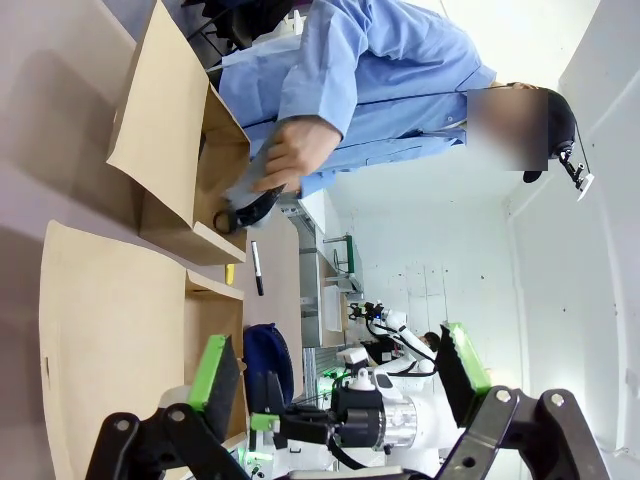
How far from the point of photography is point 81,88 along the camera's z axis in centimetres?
33.2

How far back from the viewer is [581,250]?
2364mm

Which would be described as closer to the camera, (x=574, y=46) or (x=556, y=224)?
(x=574, y=46)

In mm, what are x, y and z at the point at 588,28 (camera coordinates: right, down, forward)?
(1981, -1599, 1779)

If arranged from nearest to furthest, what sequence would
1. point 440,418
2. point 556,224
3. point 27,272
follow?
point 27,272 < point 440,418 < point 556,224

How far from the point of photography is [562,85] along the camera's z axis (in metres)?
2.354

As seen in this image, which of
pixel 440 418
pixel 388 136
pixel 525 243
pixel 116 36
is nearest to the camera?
pixel 116 36

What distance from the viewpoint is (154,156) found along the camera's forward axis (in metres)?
0.331

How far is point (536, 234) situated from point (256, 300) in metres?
3.195

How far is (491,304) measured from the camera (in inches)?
136.26

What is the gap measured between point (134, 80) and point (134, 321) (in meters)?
0.224

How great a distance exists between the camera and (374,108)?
71.9 centimetres

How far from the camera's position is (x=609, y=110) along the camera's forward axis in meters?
1.830

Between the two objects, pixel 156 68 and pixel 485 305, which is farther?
pixel 485 305

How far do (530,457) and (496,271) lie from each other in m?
3.936

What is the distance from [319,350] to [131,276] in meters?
1.937

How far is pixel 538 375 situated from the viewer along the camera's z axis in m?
2.878

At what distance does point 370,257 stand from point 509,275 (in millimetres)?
1552

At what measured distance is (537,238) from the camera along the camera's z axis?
3.084 m

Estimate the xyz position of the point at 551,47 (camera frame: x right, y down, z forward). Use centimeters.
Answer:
(172.6, -147.4, 202.1)

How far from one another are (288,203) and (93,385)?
1450mm

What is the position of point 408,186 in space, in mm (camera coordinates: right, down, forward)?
(946, -628, 3764)
